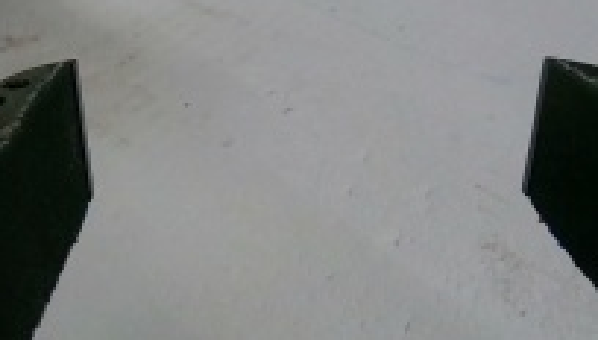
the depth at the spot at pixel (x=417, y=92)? 28.2 cm
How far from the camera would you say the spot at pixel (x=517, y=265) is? 21.6 cm
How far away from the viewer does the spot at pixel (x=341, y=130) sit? 26.2 cm
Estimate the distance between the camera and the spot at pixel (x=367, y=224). 22.7 cm
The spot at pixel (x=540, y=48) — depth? 30.8 cm
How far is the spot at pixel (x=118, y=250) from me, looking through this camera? 21.5 cm
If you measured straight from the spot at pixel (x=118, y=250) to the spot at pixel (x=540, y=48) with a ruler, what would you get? 21.7 cm
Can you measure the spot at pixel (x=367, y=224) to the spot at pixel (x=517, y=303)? 5.4 cm
